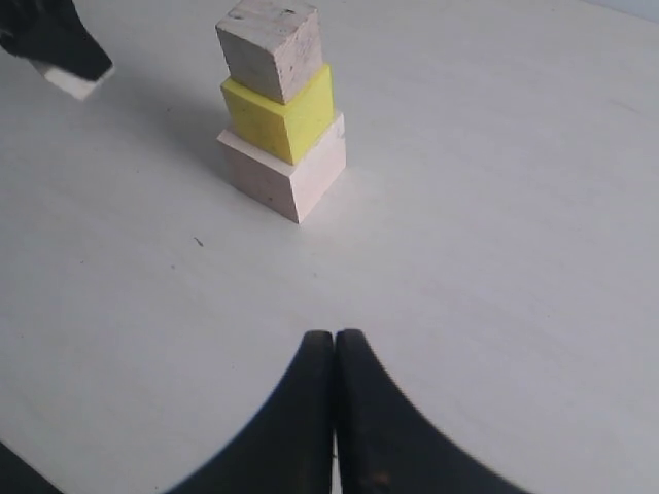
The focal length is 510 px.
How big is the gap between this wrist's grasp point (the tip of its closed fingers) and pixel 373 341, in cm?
31.5

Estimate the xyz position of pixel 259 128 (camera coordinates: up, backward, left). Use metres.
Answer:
(0.080, -0.405, 0.055)

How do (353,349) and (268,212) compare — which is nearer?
(353,349)

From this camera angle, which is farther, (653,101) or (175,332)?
(653,101)

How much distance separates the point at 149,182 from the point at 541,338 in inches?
15.68

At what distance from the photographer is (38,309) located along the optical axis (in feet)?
1.521

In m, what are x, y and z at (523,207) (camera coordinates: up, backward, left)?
(0.019, -0.480, -0.184)

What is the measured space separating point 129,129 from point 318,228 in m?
0.250

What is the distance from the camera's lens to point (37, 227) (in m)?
0.507

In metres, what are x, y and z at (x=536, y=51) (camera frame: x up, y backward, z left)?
(0.199, -0.577, -0.235)

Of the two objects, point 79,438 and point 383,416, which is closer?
point 383,416

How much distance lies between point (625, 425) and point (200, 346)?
339mm

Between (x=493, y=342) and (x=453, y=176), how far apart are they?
16.8 cm

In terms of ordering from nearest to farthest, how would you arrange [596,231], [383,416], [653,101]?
[383,416]
[596,231]
[653,101]

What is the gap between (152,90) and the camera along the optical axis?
59.0cm

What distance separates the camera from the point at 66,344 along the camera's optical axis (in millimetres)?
445

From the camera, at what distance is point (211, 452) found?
1.290 ft

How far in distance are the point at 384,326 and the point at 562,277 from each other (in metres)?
0.161

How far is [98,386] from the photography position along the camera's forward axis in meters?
0.425

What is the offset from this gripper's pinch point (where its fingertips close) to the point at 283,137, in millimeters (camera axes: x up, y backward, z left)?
(104, -275, 36)

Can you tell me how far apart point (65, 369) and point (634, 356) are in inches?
18.37

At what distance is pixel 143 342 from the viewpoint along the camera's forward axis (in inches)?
17.36

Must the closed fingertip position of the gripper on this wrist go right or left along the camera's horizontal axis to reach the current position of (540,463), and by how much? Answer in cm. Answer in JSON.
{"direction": "right", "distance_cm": 15.2}

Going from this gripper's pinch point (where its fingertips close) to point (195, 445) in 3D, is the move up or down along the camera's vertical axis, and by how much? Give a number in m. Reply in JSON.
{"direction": "down", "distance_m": 0.135}

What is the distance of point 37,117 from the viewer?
1.901 ft

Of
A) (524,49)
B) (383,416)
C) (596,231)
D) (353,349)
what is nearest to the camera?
(383,416)

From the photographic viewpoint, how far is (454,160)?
0.513m
